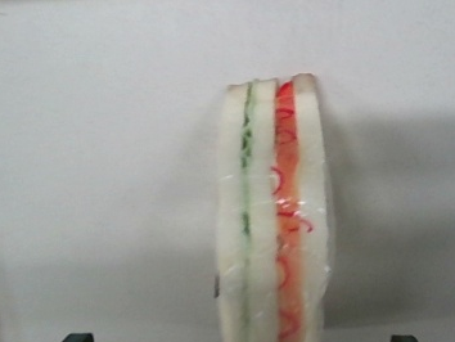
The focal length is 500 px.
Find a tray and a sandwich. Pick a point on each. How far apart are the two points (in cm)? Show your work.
Tray: pixel (63, 124), depth: about 27.8 cm
Sandwich: pixel (270, 233), depth: about 19.7 cm
Gap across the image: about 12.9 cm
Depth gap = 27.8 - 19.7 = 8.1 cm
Distance = sqrt(gap across the image^2 + depth gap^2) = sqrt(12.9^2 + 8.1^2) = 15.2 cm
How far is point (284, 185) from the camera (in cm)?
20.4
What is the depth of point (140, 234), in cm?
29.5
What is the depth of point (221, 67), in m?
0.265
